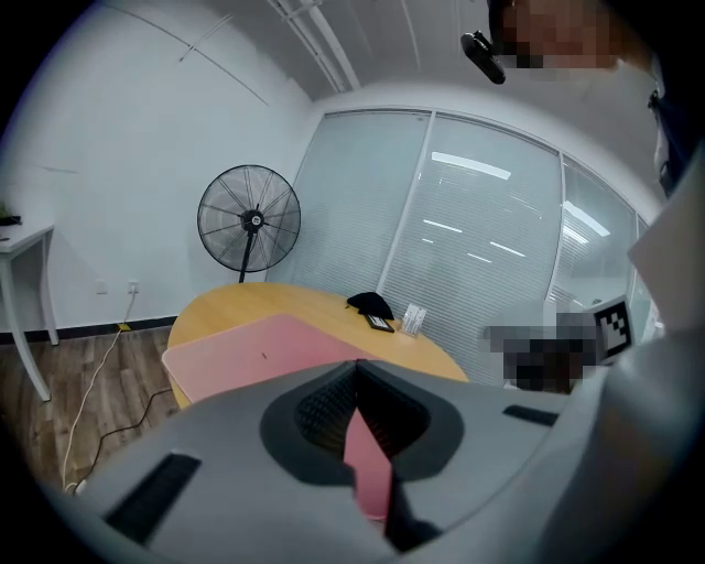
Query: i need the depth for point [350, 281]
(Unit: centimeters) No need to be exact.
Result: 117
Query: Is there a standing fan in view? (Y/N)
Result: Y.
